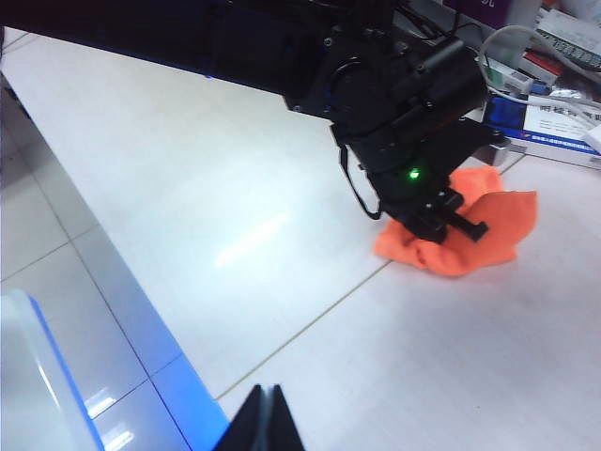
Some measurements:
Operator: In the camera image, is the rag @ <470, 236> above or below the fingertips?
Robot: above
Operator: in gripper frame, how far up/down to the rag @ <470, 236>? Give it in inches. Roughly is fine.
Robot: down 5 in
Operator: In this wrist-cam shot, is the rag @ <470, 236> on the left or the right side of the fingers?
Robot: right
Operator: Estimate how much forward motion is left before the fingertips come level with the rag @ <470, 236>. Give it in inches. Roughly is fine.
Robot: around 11 in
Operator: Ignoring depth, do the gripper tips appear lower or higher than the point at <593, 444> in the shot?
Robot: higher
